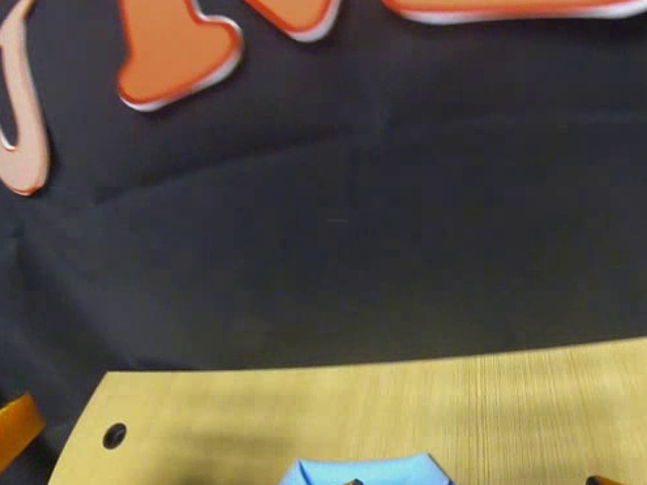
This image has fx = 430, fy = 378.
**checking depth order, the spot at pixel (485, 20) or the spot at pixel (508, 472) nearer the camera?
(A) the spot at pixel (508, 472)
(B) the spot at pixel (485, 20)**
B

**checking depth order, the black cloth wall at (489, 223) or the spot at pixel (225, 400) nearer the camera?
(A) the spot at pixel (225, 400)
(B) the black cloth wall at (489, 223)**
B

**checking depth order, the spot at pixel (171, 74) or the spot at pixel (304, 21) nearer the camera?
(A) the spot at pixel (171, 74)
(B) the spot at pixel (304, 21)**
B

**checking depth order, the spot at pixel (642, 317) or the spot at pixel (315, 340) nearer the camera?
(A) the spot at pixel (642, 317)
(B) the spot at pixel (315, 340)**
A

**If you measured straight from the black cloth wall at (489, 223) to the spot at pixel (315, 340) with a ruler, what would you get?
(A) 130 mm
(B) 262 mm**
B

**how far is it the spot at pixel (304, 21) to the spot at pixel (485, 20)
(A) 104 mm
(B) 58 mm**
A

